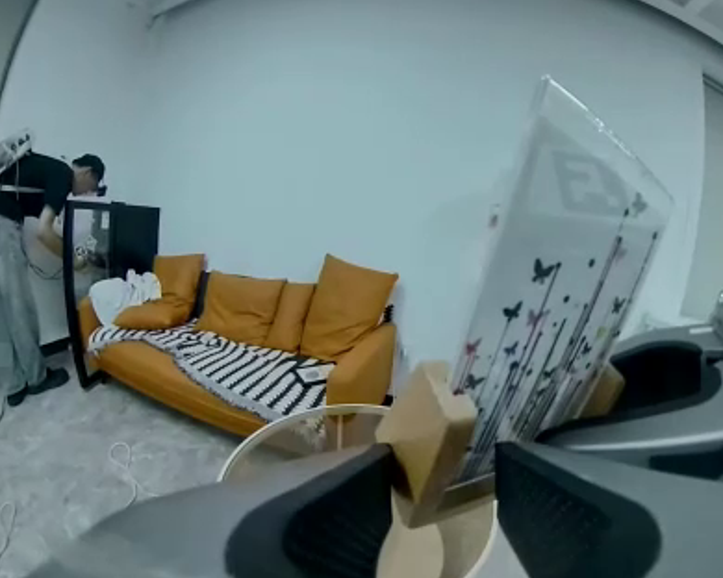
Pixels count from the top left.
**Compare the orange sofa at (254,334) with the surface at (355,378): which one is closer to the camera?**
surface at (355,378)

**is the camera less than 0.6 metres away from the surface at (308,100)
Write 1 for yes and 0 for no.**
0

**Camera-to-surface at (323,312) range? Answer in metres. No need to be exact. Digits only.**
1.3

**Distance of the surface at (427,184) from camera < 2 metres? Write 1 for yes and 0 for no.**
1

